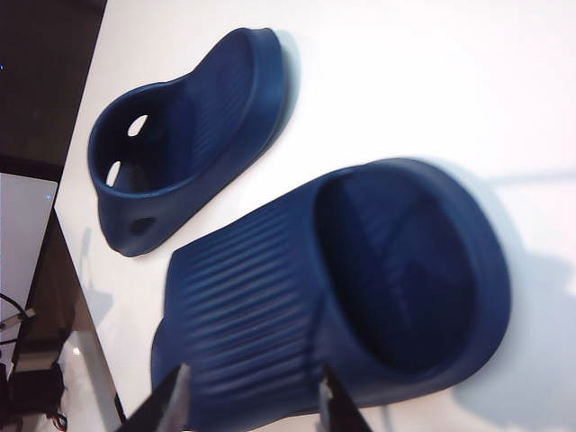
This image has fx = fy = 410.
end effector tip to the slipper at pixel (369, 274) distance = 0.098 m
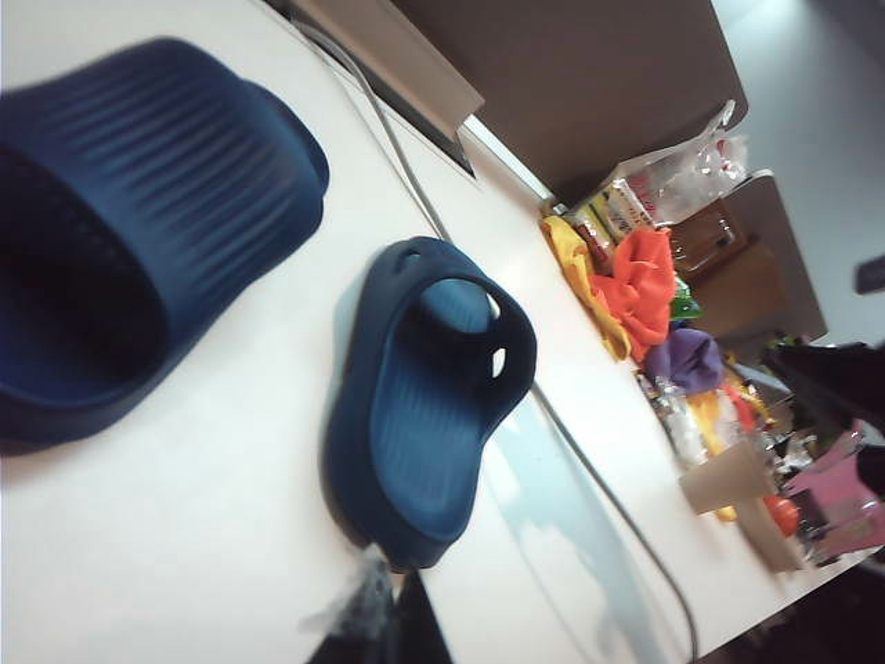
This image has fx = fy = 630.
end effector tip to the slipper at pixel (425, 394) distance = 0.268 m
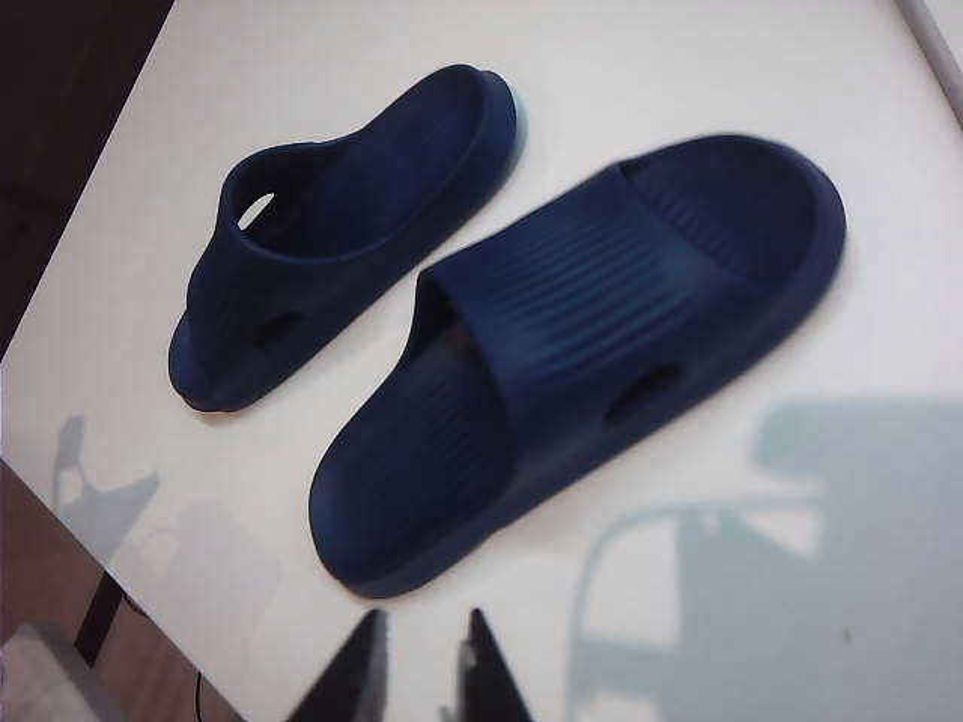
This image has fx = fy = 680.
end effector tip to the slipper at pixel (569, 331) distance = 0.166 m
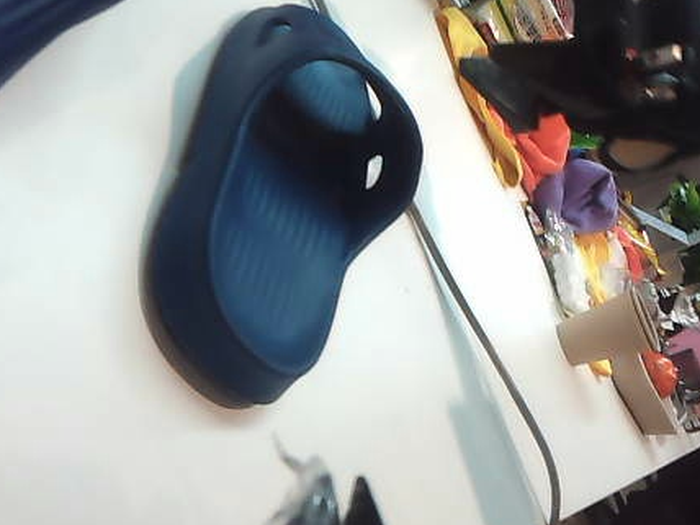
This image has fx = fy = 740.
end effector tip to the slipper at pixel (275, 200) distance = 0.258 m
